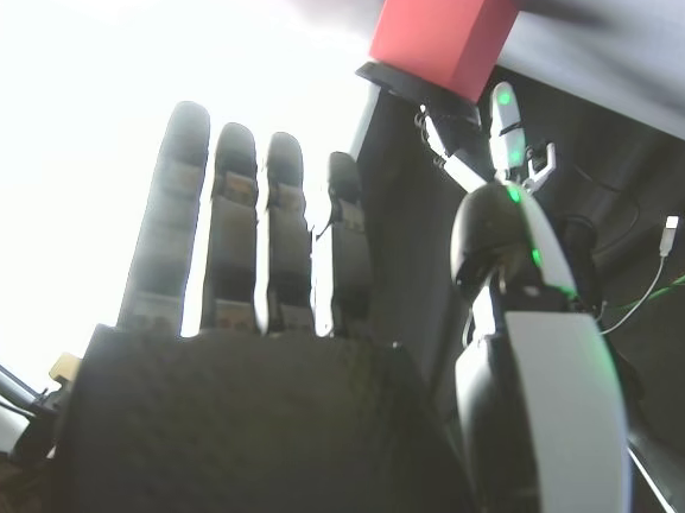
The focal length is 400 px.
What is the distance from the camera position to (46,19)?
0.459 meters

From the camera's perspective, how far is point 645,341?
40.86 inches

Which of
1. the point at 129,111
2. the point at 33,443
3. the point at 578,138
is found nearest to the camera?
the point at 33,443

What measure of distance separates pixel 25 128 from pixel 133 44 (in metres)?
0.161

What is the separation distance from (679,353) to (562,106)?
0.731m

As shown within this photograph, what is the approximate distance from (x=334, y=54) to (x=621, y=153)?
0.772 meters

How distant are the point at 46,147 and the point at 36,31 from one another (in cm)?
12.3

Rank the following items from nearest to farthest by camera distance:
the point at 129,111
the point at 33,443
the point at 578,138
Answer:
the point at 33,443 → the point at 129,111 → the point at 578,138

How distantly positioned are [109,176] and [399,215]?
0.831 m

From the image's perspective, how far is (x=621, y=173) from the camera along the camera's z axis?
3.216 feet

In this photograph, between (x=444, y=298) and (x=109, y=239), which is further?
(x=444, y=298)

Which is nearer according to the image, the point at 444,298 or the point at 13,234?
the point at 13,234

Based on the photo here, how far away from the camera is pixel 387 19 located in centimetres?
46.7

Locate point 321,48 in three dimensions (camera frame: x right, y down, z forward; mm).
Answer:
(-33, -324, 648)

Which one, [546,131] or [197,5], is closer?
[197,5]

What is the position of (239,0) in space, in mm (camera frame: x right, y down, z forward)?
(-139, -345, 566)

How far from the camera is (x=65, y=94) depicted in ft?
1.578

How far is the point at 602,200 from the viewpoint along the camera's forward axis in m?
1.038

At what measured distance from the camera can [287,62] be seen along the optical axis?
2.045ft

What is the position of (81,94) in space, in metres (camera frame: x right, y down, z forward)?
(-0.309, -0.191, 0.489)

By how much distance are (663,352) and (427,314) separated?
66.8 centimetres

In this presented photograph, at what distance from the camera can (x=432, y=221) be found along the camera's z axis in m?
1.205

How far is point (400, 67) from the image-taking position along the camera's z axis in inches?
18.04
